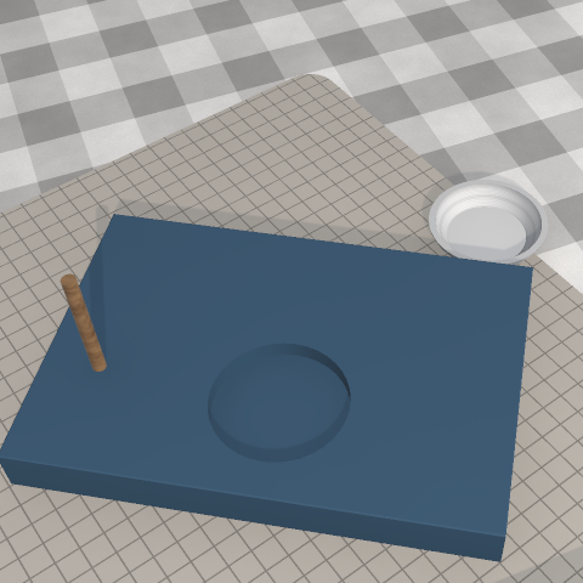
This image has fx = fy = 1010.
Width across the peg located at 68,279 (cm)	0.5 centimeters
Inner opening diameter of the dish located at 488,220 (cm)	4.6 centimeters
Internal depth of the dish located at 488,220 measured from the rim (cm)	0.8 centimeters
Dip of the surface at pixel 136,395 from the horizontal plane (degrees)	0 degrees
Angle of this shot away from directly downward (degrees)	41 degrees
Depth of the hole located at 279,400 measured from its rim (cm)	0.7 centimeters
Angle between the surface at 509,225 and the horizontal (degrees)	0 degrees
